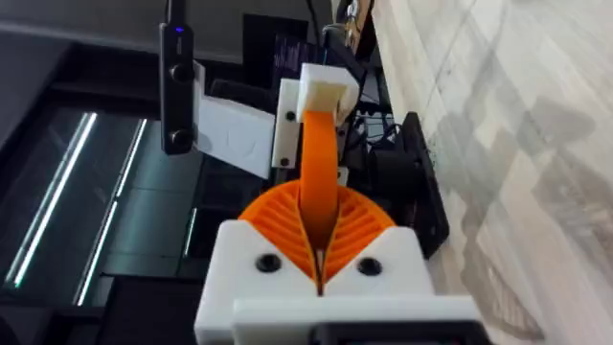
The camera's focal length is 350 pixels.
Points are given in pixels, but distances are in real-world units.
[request] Kindly provide the distance between pixel (483, 237) and pixel (132, 157).
[reply] 3.62 m
[request] Between pixel (231, 194) and pixel (25, 327), what's closest to the camera?
[reply] Pixel (25, 327)
[request] Is the distance from the camera to pixel (483, 237) smaller than the distance from the camera to pixel (186, 207)? True or false?
[reply] True
